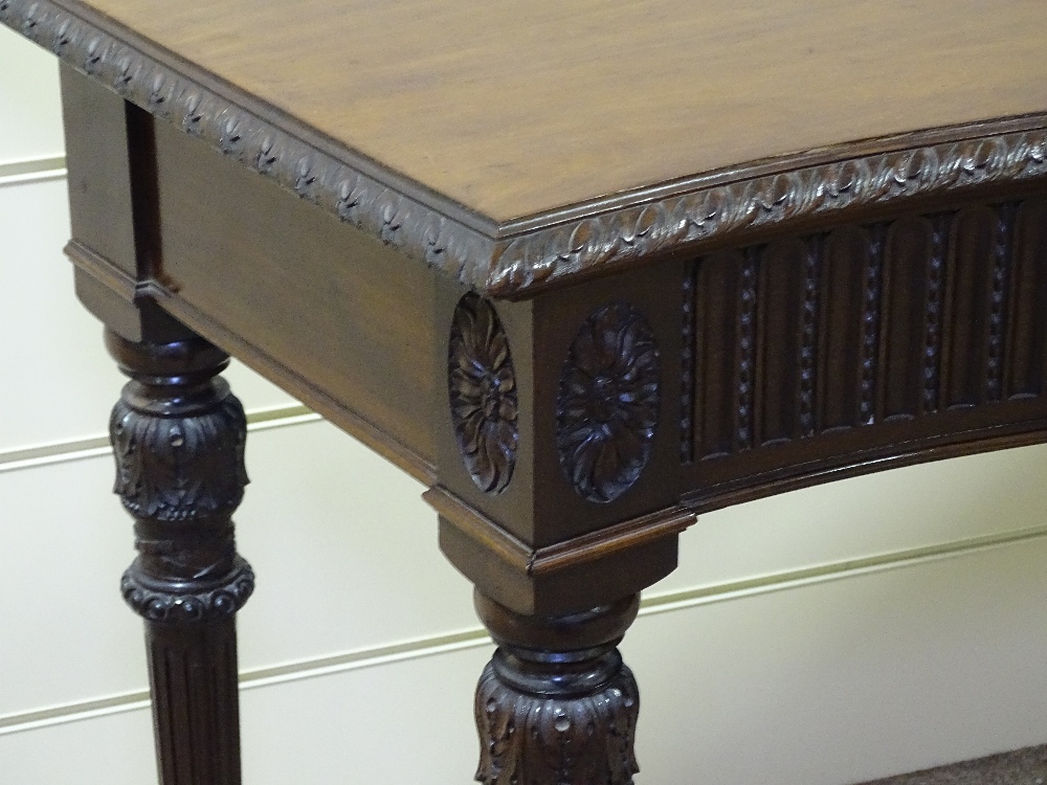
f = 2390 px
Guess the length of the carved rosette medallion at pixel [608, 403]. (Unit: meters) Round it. 0.1
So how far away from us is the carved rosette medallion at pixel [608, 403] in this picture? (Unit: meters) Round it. 1.3
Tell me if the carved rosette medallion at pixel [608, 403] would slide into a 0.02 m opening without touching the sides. no
